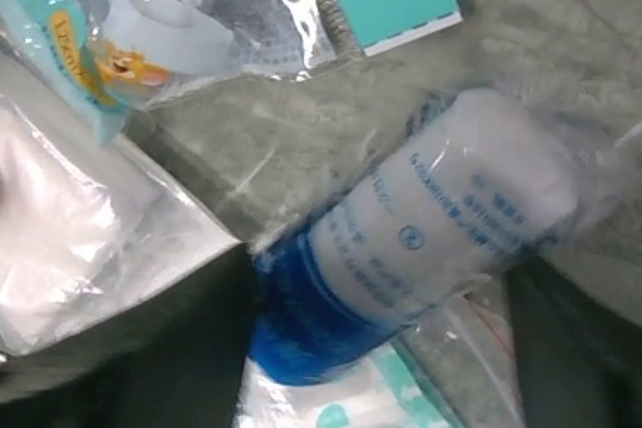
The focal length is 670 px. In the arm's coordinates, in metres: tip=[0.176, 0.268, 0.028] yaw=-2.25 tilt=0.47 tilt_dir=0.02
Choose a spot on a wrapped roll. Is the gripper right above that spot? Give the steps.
Wrapped roll: pixel (418, 231)
Going straight down, the gripper lands at: (381, 258)
Error right in the image ≈ 0.015 m
Error up in the image ≈ 0.025 m
Image right, in the arm's axes = (cos(yaw), sin(yaw)) = (cos(-2.25), sin(-2.25)) = (-0.628, -0.778)
Image up, in the arm's axes = (-sin(yaw), cos(yaw)) = (0.778, -0.628)
Move = error right * image right + error up * image up = 0.015 * (-0.628, -0.778) + 0.025 * (0.778, -0.628) = (0.010, -0.027) m
Goal = tip + move = (0.176, 0.268) + (0.010, -0.027) = (0.186, 0.241) m
Distance to move = sqrt(0.010^2 + (-0.027)^2) = 0.029 m
Lined up (within 0.02 m)? 0.029 >= 0.02, so no
